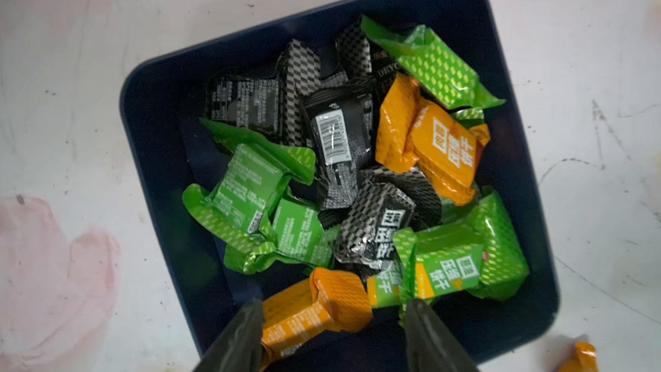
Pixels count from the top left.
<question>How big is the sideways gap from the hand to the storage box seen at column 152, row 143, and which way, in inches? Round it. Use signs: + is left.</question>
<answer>4</answer>
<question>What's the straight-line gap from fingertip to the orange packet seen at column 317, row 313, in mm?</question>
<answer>73</answer>
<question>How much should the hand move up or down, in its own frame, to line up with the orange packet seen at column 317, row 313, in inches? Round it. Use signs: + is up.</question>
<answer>-2</answer>
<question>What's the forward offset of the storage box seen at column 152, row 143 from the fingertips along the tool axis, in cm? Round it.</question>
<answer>7</answer>
